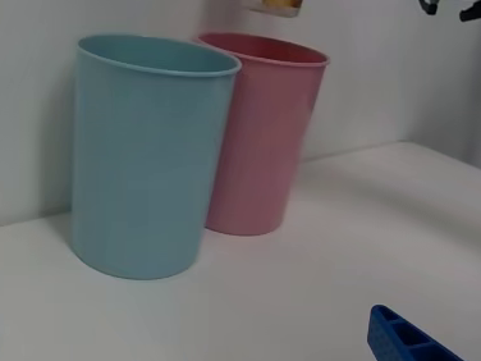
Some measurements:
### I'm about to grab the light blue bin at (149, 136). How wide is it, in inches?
about 5.2 inches

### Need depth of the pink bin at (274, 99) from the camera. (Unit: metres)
about 0.516 metres

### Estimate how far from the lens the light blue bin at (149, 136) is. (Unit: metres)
about 0.426 metres

